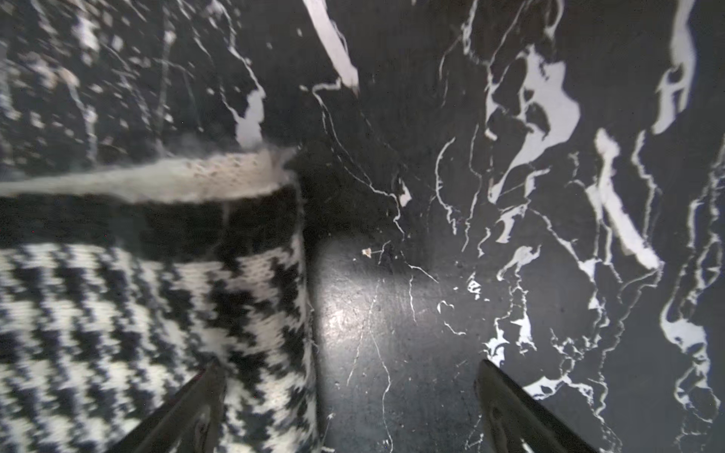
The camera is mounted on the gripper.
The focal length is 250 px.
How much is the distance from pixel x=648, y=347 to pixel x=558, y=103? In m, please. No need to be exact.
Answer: Looks like 0.14 m.
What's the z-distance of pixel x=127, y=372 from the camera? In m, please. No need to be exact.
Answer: Maybe 0.12 m.
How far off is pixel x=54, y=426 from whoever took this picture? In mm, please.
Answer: Pixel x=54, y=426 sits about 133 mm away.
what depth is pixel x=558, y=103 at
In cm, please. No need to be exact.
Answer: Estimated at 11 cm.
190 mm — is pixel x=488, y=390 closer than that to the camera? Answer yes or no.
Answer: yes
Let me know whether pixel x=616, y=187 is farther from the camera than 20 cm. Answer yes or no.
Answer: no
